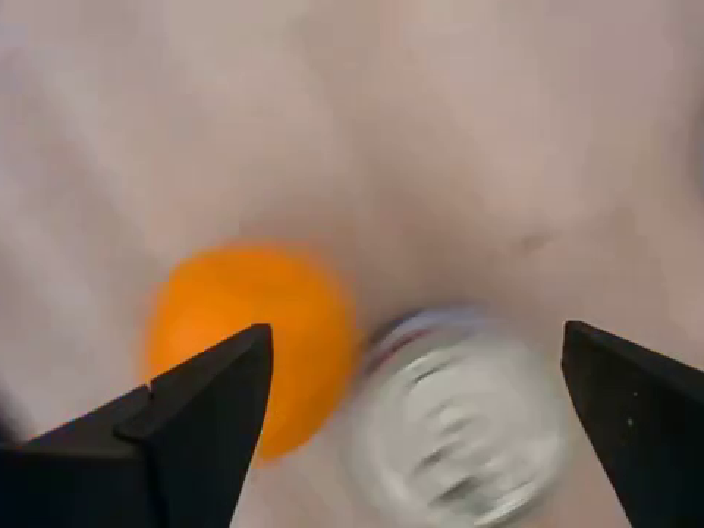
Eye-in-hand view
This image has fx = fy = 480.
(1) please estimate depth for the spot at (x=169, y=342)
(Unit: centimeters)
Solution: 15.8 centimeters
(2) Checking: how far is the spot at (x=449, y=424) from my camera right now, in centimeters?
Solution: 17.1 centimeters
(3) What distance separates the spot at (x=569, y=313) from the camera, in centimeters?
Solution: 20.9 centimeters
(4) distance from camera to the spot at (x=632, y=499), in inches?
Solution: 3.2 inches
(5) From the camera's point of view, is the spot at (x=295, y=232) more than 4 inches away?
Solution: yes
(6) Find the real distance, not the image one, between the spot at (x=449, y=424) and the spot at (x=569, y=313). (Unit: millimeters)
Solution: 82 millimeters
